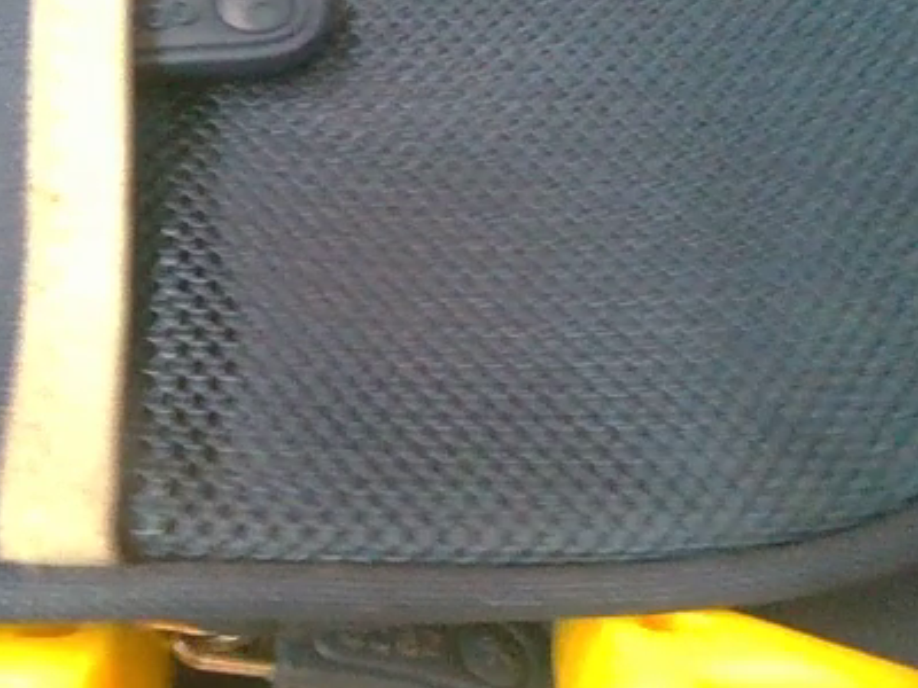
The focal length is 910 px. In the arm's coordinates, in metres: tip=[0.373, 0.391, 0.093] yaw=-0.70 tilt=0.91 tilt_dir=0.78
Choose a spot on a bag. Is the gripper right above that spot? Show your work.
Bag: at (623, 285)
Going straight down, the gripper lands at: (363, 628)
Error right in the picture: about 0.022 m
Error up in the picture: about 0.028 m
Picture right, in the arm's axes = (cos(yaw), sin(yaw)) = (cos(-0.70), sin(-0.70)) = (0.765, -0.644)
Picture up, in the arm's axes = (-sin(yaw), cos(yaw)) = (0.644, 0.765)
Move = error right * picture right + error up * picture up = 0.022 * (0.765, -0.644) + 0.028 * (0.644, 0.765) = (0.035, 0.007) m
New position = tip + move = (0.373, 0.391) + (0.035, 0.007) = (0.408, 0.398) m
Distance to move = sqrt(0.035^2 + 0.007^2) = 0.036 m
Lined up (within 0.02 m)? 0.036 >= 0.02, so no
